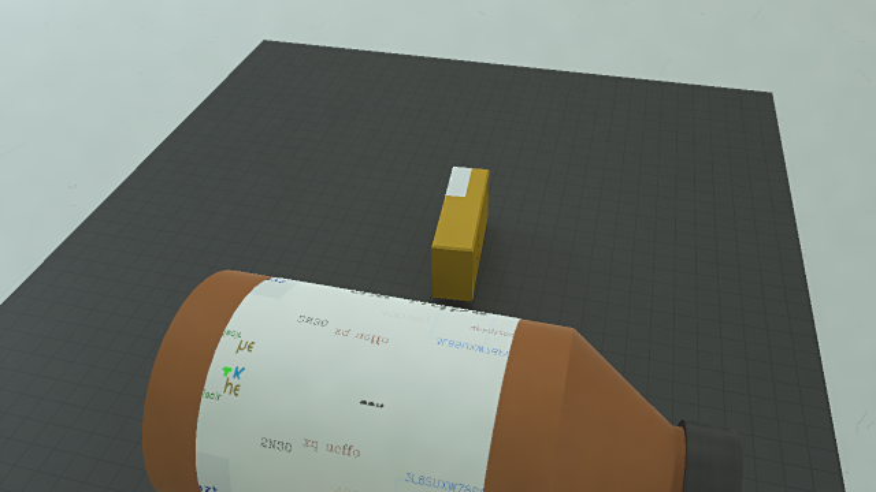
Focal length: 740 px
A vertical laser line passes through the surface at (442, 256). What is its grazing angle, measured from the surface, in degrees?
1
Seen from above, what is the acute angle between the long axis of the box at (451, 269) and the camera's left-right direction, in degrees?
81
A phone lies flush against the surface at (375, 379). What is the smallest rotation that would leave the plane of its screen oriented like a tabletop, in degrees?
19
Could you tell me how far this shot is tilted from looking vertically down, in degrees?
50
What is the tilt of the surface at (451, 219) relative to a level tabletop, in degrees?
0
